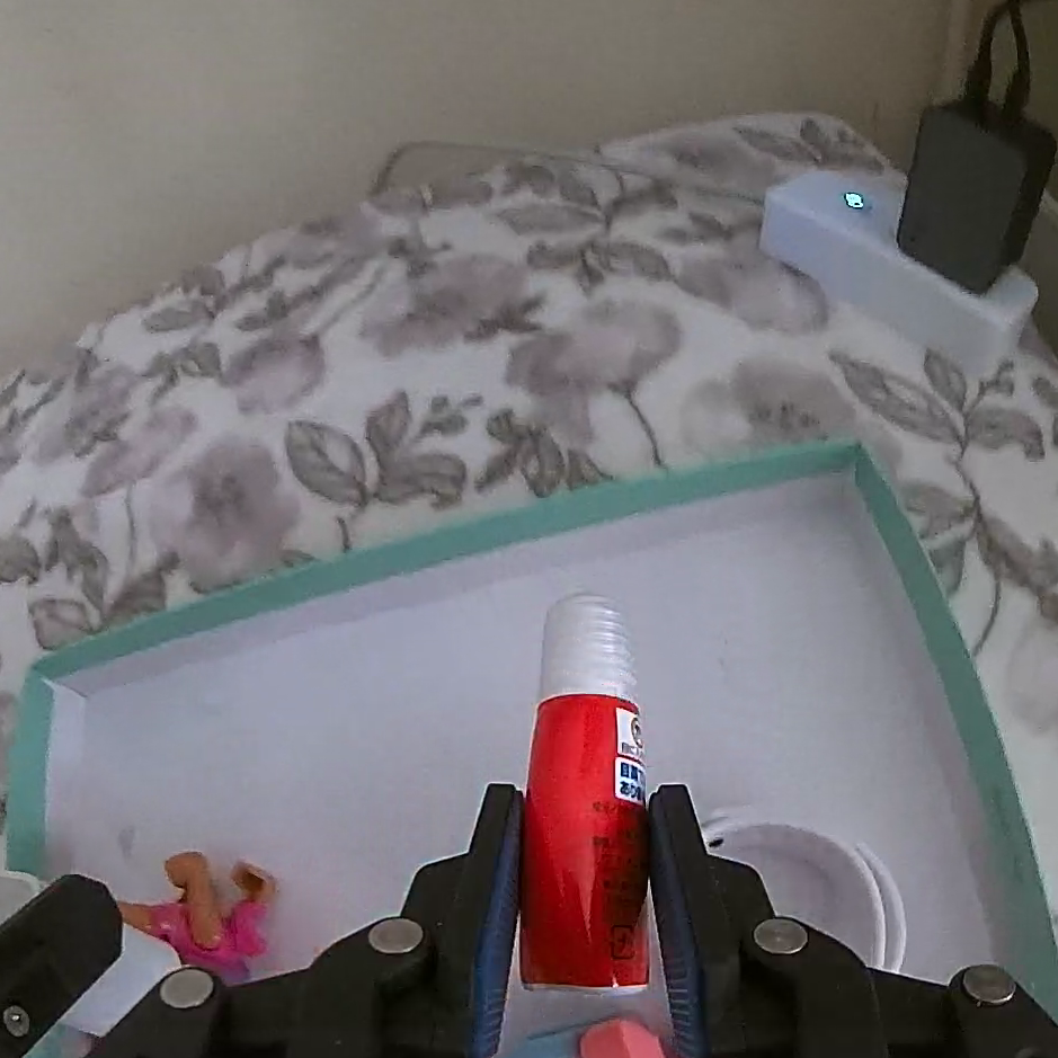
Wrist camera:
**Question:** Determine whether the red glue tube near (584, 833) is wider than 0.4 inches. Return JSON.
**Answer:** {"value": true}

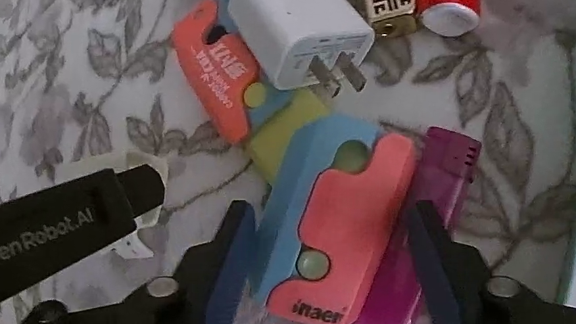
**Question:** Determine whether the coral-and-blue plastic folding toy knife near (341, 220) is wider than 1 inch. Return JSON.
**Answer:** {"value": true}

